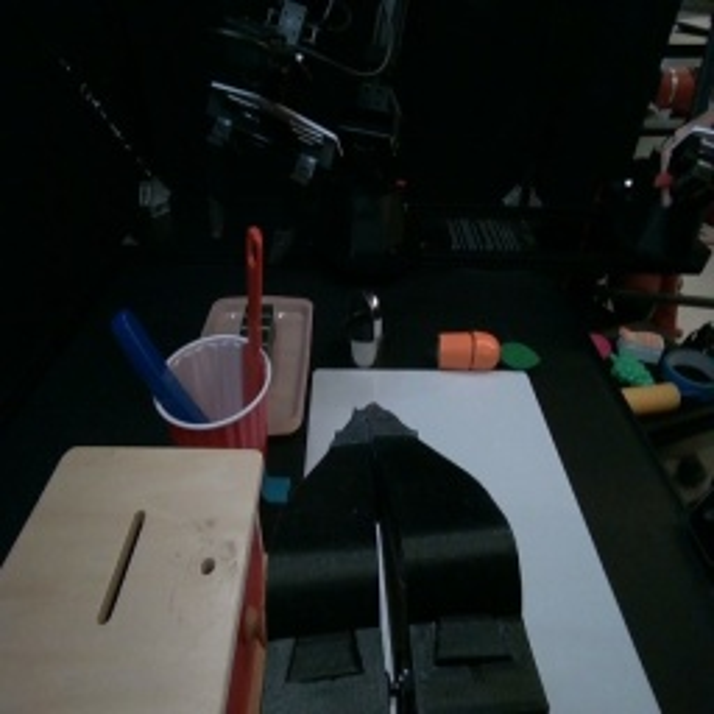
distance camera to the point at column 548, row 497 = 40.1 centimetres
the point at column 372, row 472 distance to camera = 11.2 centimetres
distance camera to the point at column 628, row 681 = 30.4 centimetres
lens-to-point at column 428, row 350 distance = 53.8 centimetres
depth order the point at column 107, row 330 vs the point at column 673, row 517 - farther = the point at column 107, row 330
